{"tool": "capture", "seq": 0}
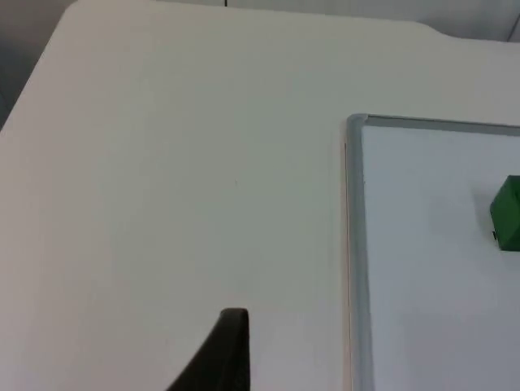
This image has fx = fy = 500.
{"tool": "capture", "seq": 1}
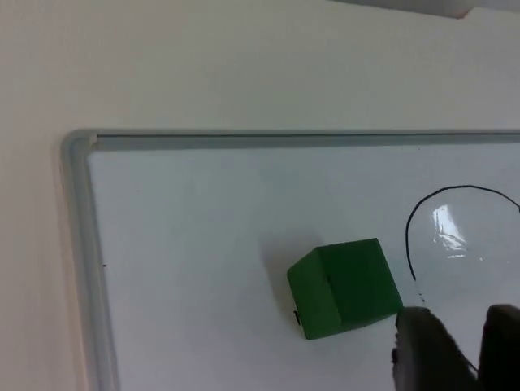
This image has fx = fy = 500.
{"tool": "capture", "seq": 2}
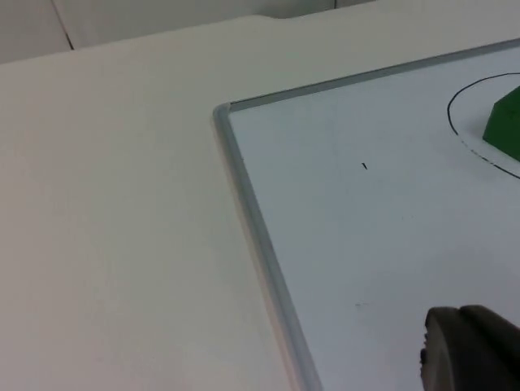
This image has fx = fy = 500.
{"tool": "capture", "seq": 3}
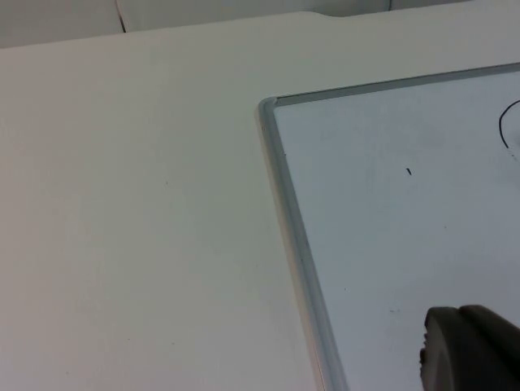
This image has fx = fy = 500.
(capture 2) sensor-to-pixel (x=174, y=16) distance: 722mm
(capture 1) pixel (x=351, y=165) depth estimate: 424mm
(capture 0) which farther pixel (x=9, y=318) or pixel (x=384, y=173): pixel (x=384, y=173)
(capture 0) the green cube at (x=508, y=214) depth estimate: 444mm
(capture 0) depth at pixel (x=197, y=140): 533mm
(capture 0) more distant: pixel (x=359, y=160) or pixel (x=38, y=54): pixel (x=38, y=54)
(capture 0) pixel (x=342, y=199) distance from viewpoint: 493mm
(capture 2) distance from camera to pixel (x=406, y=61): 640mm
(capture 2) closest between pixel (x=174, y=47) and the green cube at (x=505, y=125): the green cube at (x=505, y=125)
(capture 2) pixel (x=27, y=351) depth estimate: 414mm
